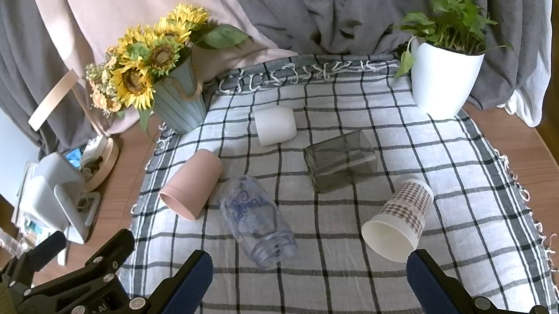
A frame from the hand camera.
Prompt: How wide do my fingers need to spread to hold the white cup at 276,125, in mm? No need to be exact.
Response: about 64 mm

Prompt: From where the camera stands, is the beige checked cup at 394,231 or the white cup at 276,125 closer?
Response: the beige checked cup

